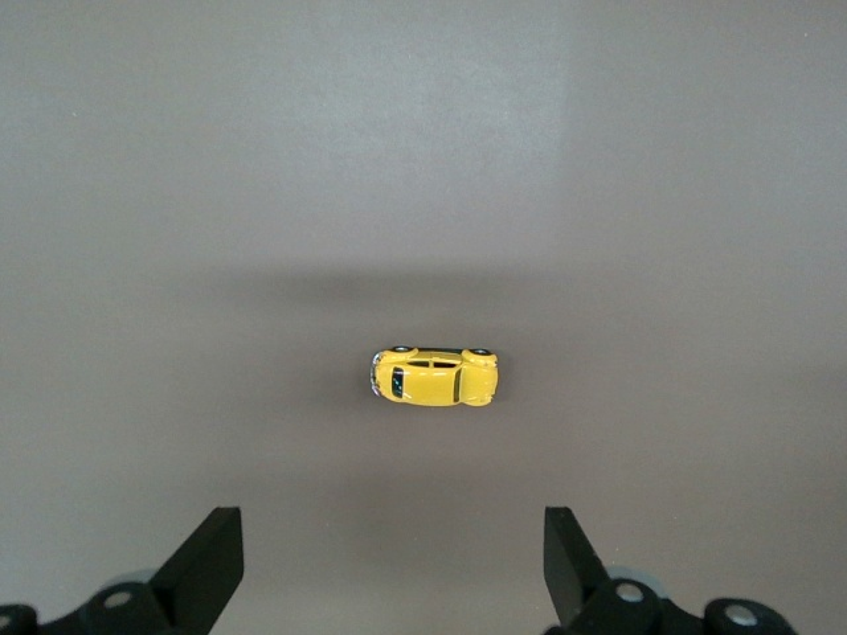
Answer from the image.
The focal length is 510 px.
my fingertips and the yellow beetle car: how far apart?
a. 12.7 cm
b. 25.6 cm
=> b. 25.6 cm
